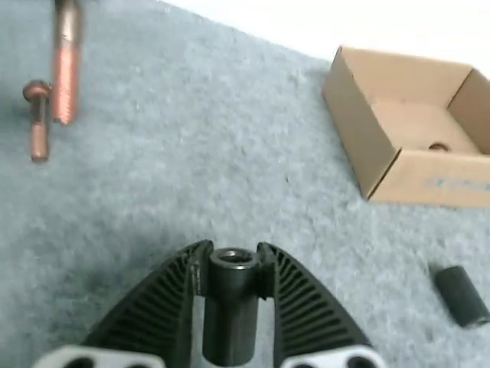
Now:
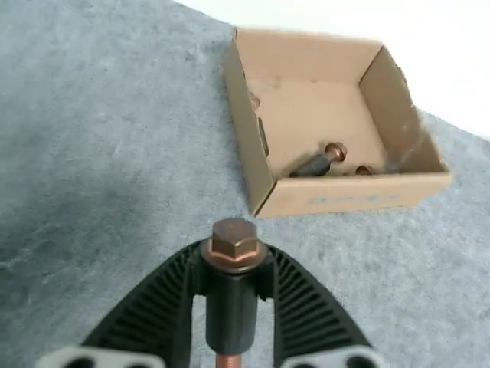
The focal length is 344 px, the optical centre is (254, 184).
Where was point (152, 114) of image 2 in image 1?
[265, 115]
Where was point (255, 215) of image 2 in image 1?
[368, 198]
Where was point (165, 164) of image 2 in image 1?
[280, 151]
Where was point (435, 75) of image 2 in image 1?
out of view
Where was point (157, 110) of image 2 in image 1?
[269, 112]
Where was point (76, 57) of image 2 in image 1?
[201, 73]
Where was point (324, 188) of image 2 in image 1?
[445, 164]
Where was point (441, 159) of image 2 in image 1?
out of view
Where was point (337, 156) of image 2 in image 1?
hidden
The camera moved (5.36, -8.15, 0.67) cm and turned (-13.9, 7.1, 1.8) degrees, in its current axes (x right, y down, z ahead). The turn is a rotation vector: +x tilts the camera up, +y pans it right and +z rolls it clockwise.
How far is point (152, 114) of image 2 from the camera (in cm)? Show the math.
Same point in image 1: (265, 115)
Lens distortion: small
Corrected for the turn = (265, 115) rotated by (13.9, -7.1, -1.8) degrees = (217, 22)
Shift in y = 22 - 114 = -92 px
Pixels from centre = 22 - 184 = -162 px
Depth = (focal length * move down - pixels from centre * move ahead) / shift = (344 * (-8.15) - (-162) * 0.67) / (-92) = (-2803.6 - (-108.54)) / (-92) = -2695.06 / (-92) = 29.3 cm
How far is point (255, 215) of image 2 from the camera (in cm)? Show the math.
Same point in image 1: (368, 198)
Lens distortion: small
Corrected for the turn = (368, 198) rotated by (13.9, -7.1, -1.8) degrees = (323, 111)
Shift in y = 111 - 215 = -104 px
Pixels from centre = 111 - 184 = -73 px
Depth = (focal length * move down - pixels from centre * move ahead) / shift = (344 * (-8.15) - (-73) * 0.67) / (-104) = (-2803.6 - (-48.91)) / (-104) = -2754.69 / (-104) = 26.5 cm
